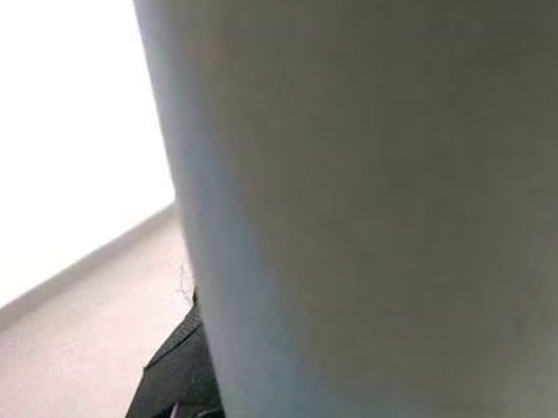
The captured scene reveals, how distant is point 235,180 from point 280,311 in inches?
0.55

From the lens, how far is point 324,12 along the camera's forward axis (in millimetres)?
36

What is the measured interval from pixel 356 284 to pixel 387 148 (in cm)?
1.3

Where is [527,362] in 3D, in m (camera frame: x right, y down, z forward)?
(0.024, 0.015, 0.050)

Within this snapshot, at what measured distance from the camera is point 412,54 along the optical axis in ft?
0.118

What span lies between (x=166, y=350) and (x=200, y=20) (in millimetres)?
52

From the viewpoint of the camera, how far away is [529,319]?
4.7 cm

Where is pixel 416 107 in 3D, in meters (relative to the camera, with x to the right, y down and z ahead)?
(0.010, -0.007, 0.038)

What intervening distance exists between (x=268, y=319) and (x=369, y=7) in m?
0.031

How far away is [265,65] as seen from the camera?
0.040 metres

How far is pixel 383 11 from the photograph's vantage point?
35mm

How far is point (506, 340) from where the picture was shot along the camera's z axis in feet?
0.159

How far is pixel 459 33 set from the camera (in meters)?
0.035

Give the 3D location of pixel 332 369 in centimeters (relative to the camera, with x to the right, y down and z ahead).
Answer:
(0.5, 1.6, 5.3)

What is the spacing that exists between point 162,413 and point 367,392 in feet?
0.089

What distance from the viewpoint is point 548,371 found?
0.168ft

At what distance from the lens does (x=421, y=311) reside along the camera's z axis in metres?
0.047
